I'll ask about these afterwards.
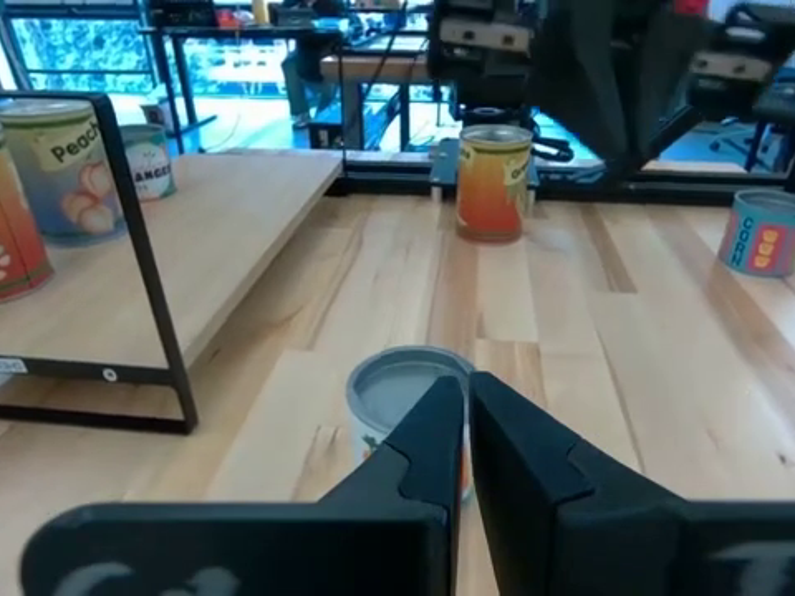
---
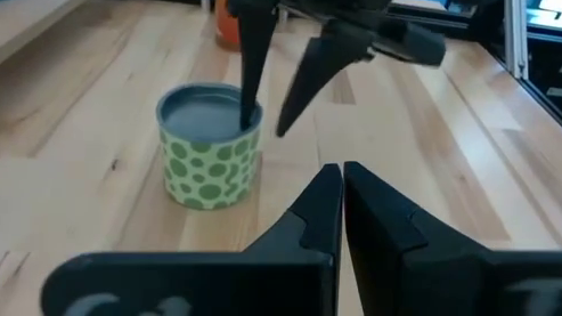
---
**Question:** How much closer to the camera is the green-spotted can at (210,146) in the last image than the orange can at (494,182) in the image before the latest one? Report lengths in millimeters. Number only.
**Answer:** 280

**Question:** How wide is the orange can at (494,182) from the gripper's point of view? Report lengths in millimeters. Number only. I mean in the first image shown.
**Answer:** 66

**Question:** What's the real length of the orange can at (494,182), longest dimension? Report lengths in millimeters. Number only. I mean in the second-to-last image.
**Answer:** 107

